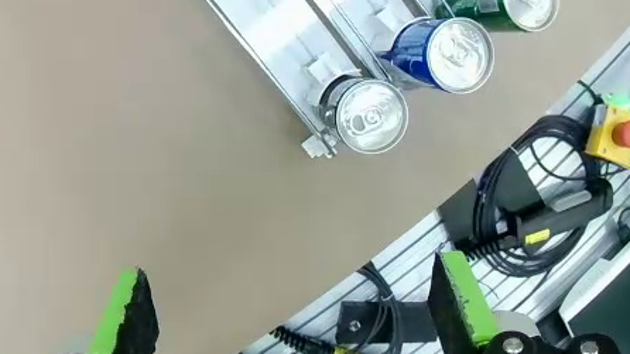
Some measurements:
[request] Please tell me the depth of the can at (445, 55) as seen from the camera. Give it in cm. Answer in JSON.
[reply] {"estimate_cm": 32.4}
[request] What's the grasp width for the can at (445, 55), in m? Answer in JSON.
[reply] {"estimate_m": 0.045}
